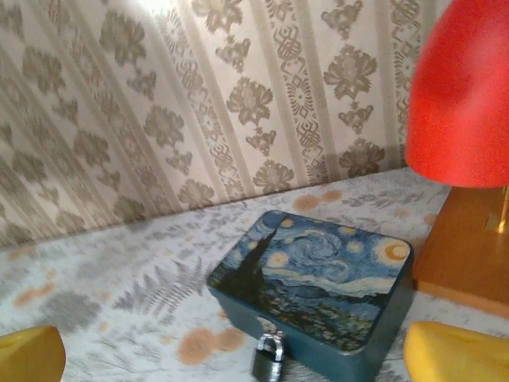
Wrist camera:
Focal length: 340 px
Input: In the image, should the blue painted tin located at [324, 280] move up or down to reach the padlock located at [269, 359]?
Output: down
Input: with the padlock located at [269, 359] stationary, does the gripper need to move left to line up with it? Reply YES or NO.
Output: NO.
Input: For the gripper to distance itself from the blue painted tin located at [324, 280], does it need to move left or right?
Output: left
